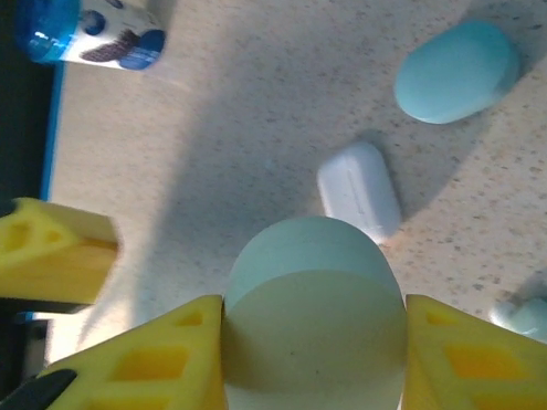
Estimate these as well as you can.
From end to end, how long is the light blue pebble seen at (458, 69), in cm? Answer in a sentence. Based on the photo, the length of the light blue pebble seen at (458, 69) is estimated at 6.0 cm.
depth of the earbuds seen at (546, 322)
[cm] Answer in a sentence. Measured from the camera, the earbuds seen at (546, 322) is 18.3 cm away.
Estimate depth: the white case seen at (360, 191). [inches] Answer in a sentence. The z-distance from the camera to the white case seen at (360, 191) is 9.4 in.
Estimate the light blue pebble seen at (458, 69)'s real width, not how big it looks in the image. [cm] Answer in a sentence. The light blue pebble seen at (458, 69) has a width of 4.3 cm.
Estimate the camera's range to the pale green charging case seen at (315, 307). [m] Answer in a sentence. The range from the camera to the pale green charging case seen at (315, 307) is 0.079 m.
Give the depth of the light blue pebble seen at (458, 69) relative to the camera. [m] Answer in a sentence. The camera is separated from the light blue pebble seen at (458, 69) by 0.204 m.
